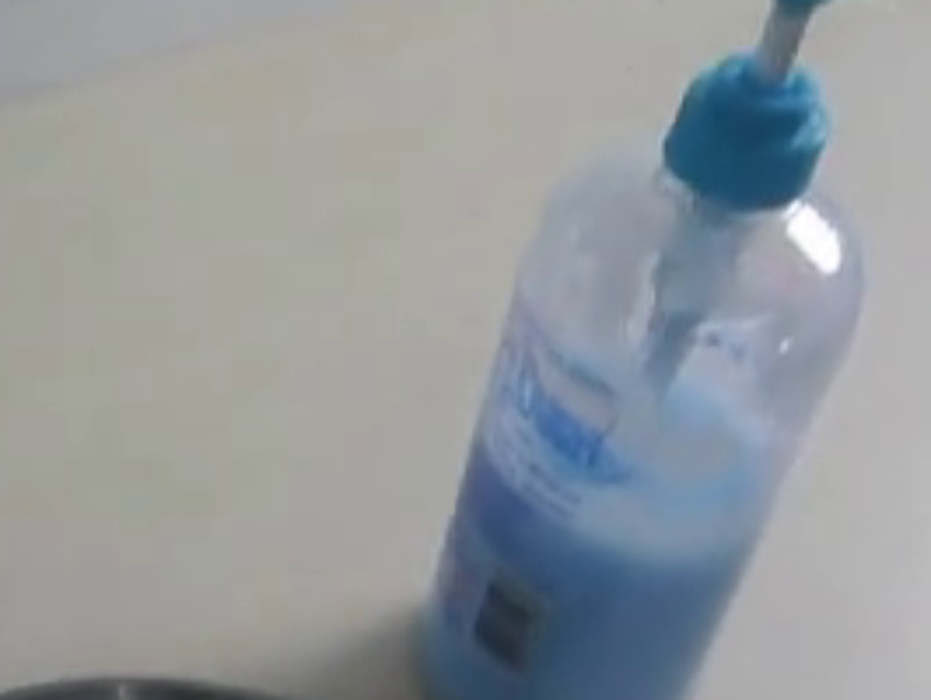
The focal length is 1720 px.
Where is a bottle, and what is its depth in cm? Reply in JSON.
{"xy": [687, 292], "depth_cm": 41.4}
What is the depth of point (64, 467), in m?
0.596
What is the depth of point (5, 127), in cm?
73.0
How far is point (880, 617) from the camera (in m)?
0.590
